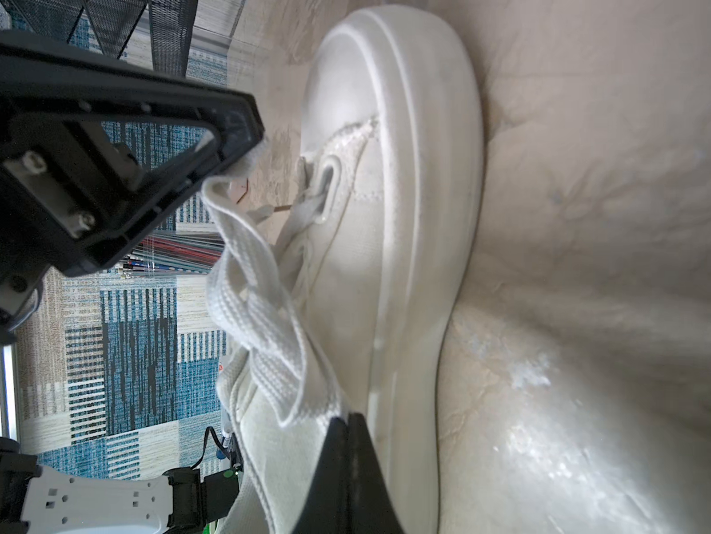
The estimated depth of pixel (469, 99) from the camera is 4 in.
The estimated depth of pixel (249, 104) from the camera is 4 in.
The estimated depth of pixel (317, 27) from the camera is 9 in.
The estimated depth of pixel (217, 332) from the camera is 30 in.
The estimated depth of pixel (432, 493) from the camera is 5 in.
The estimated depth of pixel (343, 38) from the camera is 4 in.
